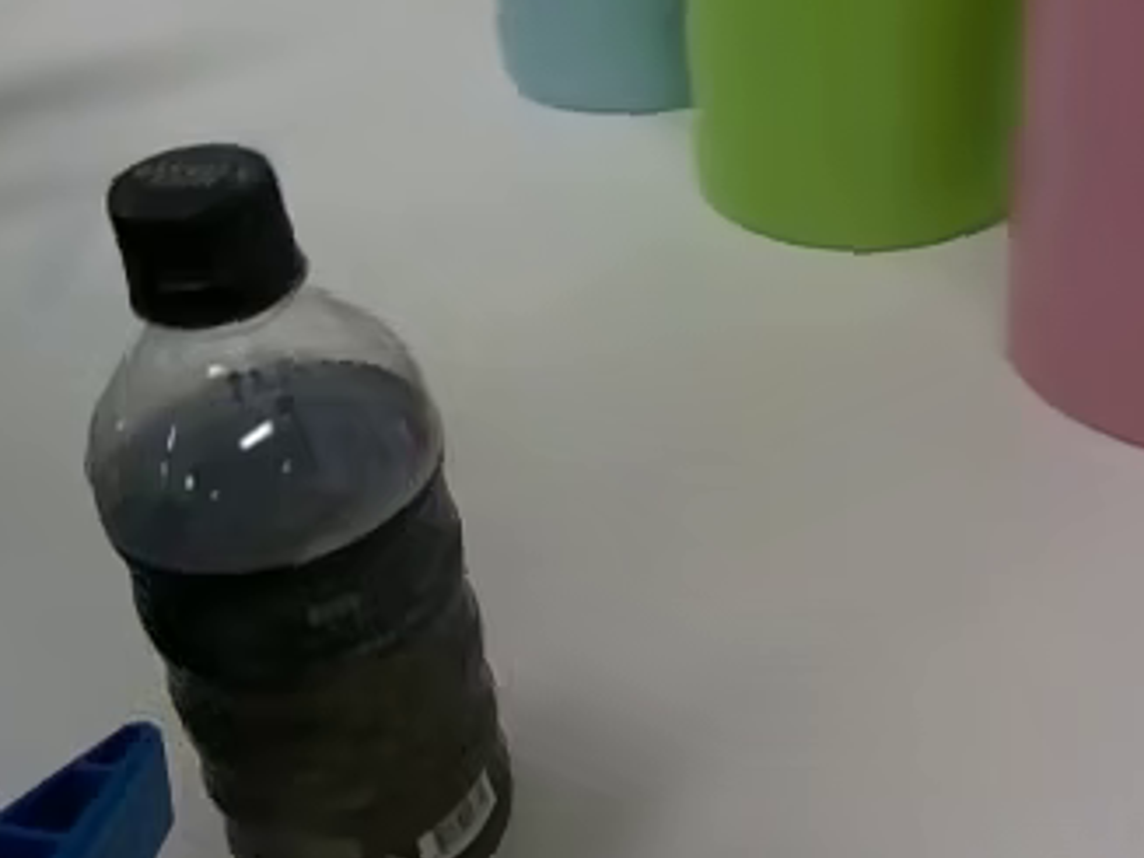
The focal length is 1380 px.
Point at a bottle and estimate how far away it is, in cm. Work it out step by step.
Pixel: (292, 534)
Endpoints: (135, 587), (447, 483)
Apparent size = √((447 − 135)² + (587 − 483)²) = 329 px
Physical size ≈ 6.3 cm
Depth = focal length × physical size / apparent size = 1380 × 6.3 / 329 = 26.4 cm
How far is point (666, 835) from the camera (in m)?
0.339
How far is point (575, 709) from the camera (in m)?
0.373
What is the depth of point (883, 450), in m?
0.461
